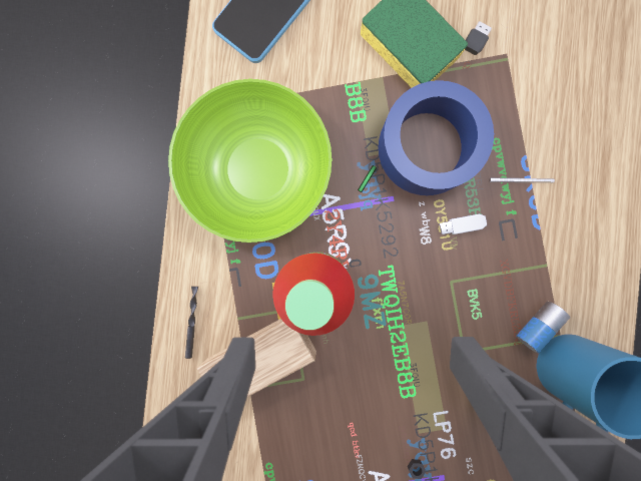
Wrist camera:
What is the remaining forward travel for the fingers to reach the bowl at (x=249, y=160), in mm? Roughly is fine. Write numbers in words.
three hundred twenty-four millimetres
Is the bottle within 10 millimetres of the gripper's line of approach?
no
Exercise: find the lateral displacement from the fingertips to the roll of tape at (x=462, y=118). (Unit: mm) Roughly is fine. Write numbers in words.
one hundred thirty-six millimetres to the right
Is the block at (x=272, y=355) within a radius of 130 millimetres around the gripper fingertips?
no
Which side of the fingers is the drill bit at (x=191, y=325) on, and how far over, in mm? Roughly is fine. Write numbers in words.
one hundred fifty-three millimetres to the left
the battery less than 810 millimetres from the end effector fingertips
yes
For the hand to aim right at the driver bit at (x=367, y=178), up or down according to its camera?
up
